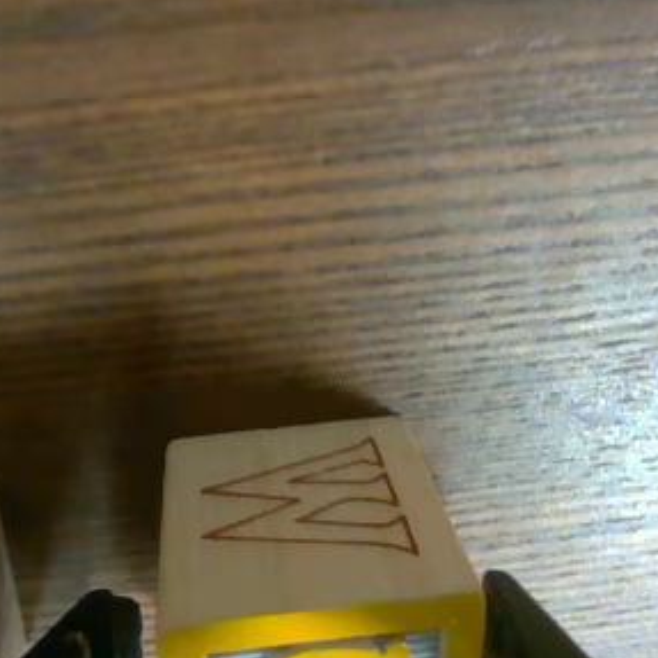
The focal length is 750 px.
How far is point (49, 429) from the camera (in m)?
0.090
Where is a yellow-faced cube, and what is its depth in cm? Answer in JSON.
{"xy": [319, 590], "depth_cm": 6.8}
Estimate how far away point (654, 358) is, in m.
0.093
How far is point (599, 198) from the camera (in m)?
0.083
